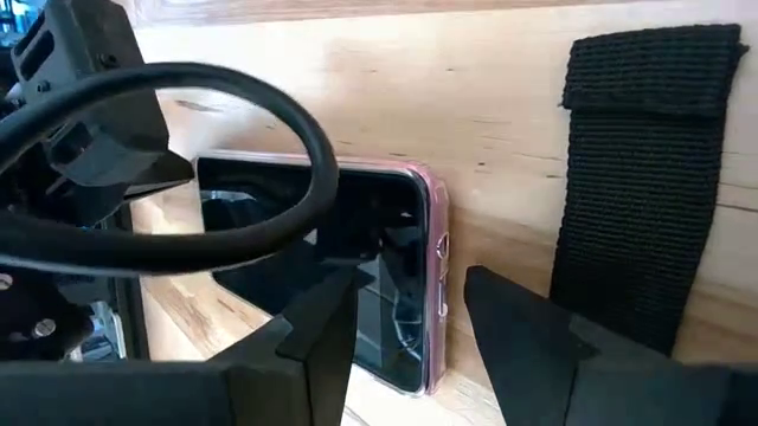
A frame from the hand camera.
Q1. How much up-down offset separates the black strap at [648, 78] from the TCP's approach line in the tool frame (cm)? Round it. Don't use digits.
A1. Six centimetres up

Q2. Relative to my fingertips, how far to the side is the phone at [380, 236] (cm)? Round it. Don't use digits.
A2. One centimetre left

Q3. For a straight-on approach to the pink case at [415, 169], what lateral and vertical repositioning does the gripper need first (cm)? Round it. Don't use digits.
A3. Zero centimetres left, three centimetres up

